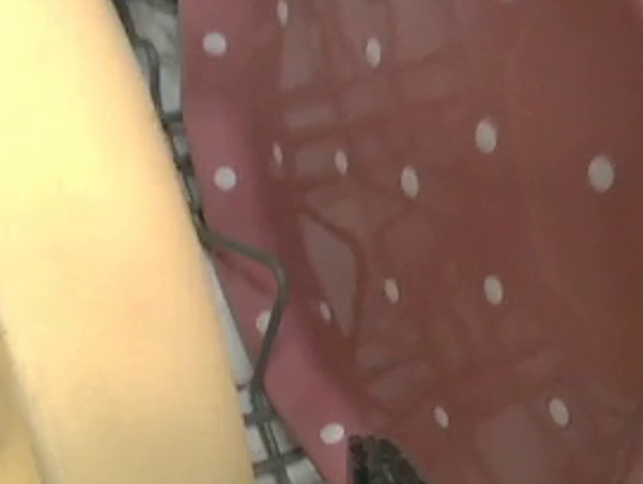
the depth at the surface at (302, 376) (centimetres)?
Close to 28.5 cm.
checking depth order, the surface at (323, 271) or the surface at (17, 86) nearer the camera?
That would be the surface at (17, 86).
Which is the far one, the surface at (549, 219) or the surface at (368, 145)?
The surface at (368, 145) is the farther one.
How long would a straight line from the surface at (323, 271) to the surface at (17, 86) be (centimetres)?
Best guess: 19.2 cm.
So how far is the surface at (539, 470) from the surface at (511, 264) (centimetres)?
I'd say 4.3 cm.
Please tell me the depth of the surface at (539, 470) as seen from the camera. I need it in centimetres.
The depth is 18.8 cm.
